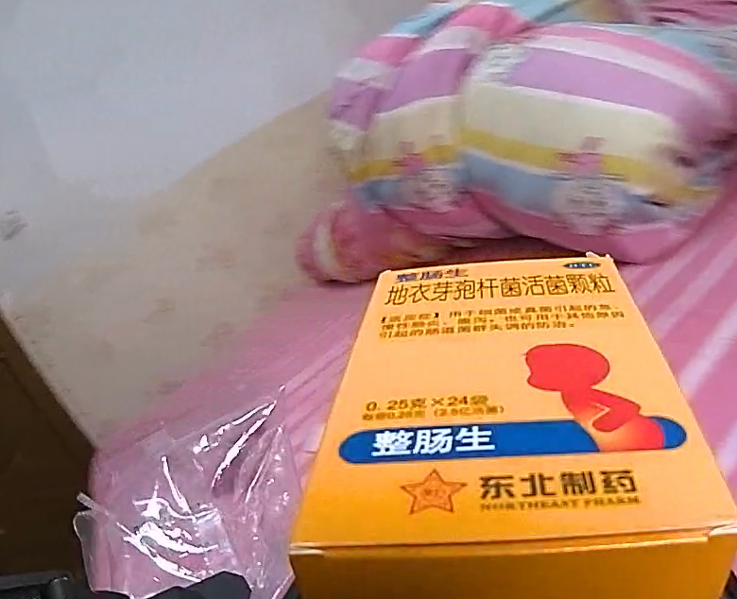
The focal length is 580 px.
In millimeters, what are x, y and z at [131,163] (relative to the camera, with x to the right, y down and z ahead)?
(-830, -485, 1868)

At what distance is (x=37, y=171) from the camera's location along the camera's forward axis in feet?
5.656

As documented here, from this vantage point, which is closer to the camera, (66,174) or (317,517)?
(317,517)

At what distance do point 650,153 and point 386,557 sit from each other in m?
0.646

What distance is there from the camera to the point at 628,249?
67.7cm

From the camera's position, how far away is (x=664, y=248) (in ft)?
2.164

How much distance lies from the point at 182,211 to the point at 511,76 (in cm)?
145.7

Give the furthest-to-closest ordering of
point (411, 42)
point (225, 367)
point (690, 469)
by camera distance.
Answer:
point (225, 367) > point (411, 42) > point (690, 469)

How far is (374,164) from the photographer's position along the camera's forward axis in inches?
36.59

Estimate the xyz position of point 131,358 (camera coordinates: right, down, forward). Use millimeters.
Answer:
(-815, 164, 1872)

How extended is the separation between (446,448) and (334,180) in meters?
2.148

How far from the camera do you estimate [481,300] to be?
15.9 centimetres

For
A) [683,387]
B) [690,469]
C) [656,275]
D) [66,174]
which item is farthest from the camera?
[66,174]

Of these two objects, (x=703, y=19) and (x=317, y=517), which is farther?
(x=703, y=19)

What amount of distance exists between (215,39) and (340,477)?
222.2cm

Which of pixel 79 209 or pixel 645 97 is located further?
pixel 79 209

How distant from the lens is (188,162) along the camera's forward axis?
195.4 centimetres

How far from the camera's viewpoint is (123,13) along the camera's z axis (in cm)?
182.6

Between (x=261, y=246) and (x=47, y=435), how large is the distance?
3.232ft

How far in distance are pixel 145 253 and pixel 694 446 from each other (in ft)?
6.537

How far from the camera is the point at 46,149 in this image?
173.3cm

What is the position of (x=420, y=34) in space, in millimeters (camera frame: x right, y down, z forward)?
(58, -411, 837)

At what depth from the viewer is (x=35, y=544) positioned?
165.2 cm
